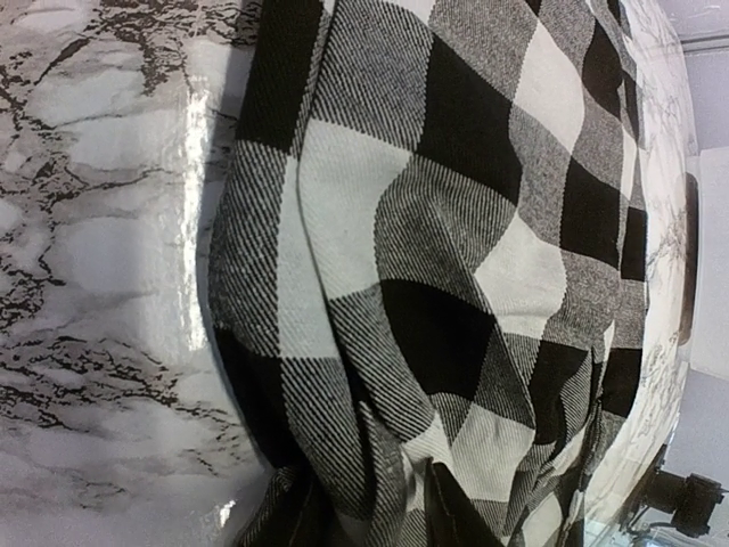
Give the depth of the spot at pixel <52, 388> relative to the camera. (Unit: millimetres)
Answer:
62 mm
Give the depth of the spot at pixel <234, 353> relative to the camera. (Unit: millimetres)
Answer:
82 mm
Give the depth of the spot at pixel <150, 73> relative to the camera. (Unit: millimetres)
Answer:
68 mm
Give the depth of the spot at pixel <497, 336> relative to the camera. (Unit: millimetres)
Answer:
118 mm
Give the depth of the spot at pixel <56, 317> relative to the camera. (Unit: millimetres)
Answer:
63 mm
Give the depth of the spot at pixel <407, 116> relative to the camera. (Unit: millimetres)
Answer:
93 mm
